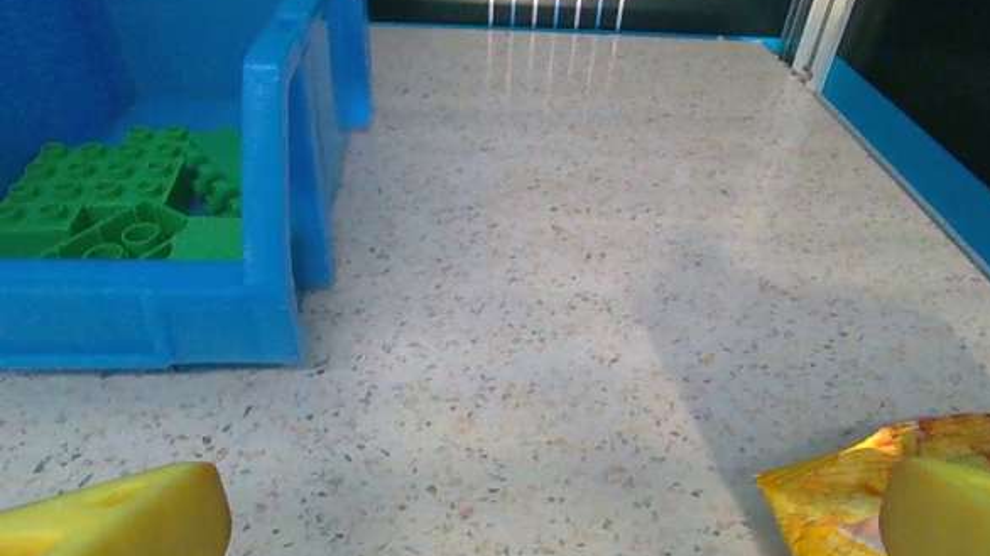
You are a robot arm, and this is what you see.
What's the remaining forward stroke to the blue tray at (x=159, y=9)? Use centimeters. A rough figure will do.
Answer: Close to 30 cm.
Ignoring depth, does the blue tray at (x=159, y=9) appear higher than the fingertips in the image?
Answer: Yes.
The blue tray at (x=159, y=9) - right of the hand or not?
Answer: No
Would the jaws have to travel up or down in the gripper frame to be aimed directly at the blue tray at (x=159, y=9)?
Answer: Go up.
